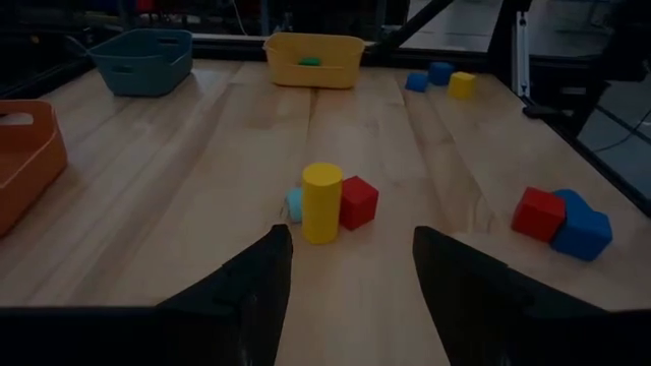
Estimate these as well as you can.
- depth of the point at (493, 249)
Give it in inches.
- ~10.4 in
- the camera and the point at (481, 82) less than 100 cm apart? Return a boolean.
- true
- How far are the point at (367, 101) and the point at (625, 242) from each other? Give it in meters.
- ~0.338 m
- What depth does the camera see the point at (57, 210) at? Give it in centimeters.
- ~28.1 cm
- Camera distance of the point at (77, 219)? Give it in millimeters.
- ~275 mm
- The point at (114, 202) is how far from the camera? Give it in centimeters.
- ~29.2 cm
